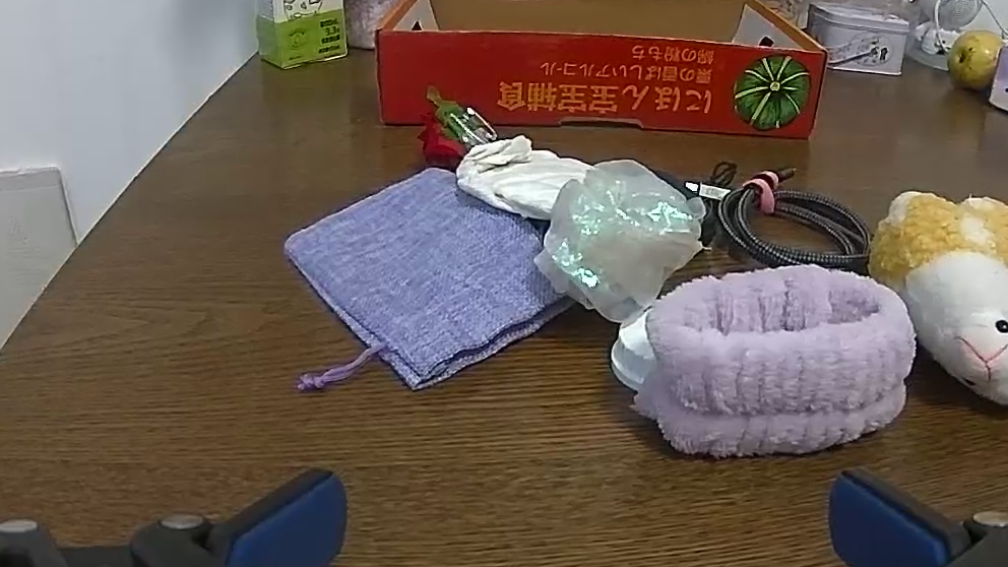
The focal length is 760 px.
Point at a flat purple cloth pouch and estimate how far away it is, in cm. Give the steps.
Pixel: (422, 273)
Endpoints: (340, 321), (533, 222)
Apparent size = sqrt((533 - 340)^2 + (321 - 222)^2) = 217 px
True size ≈ 9.6 cm
Distance from the camera = focal length * true size / apparent size = 760 * 9.6 / 217 = 33.6 cm
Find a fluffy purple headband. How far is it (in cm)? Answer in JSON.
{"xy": [782, 370], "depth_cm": 23.7}
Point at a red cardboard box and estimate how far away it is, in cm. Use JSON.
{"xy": [594, 90], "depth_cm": 52.3}
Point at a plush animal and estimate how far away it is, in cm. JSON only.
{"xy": [981, 294], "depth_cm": 28.2}
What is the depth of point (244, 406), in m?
0.269
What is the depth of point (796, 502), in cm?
24.5
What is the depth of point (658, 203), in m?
0.285
